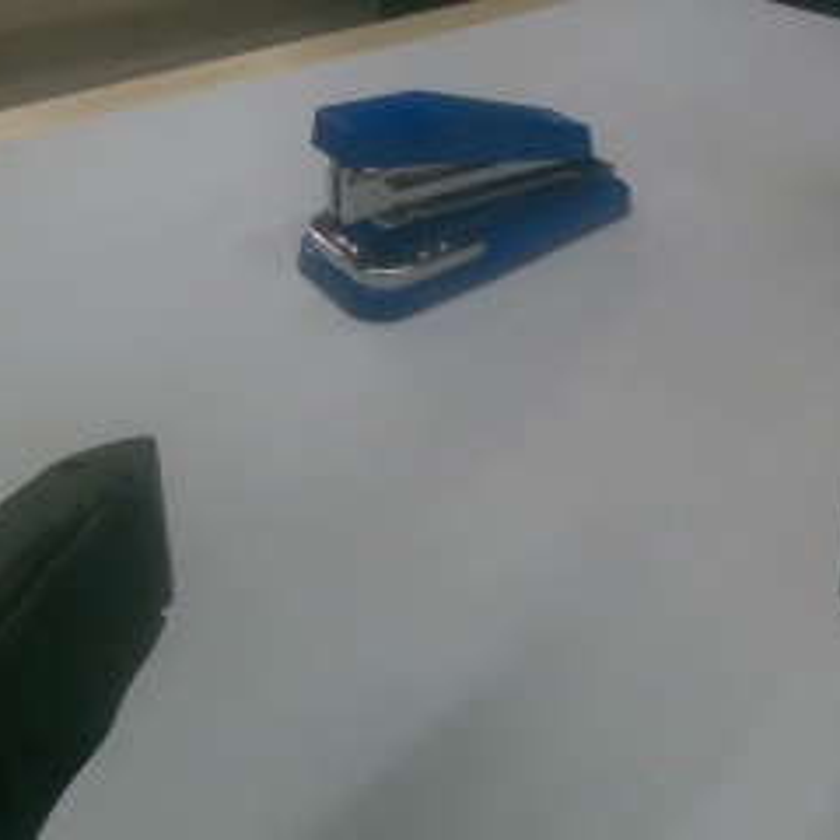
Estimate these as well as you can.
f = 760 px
[INFO] the blue lid grip opening (cm): 2.3
[INFO] length estimate for the blue stapler (cm): 10.9
[INFO] the blue stapler width estimate (cm): 6.7
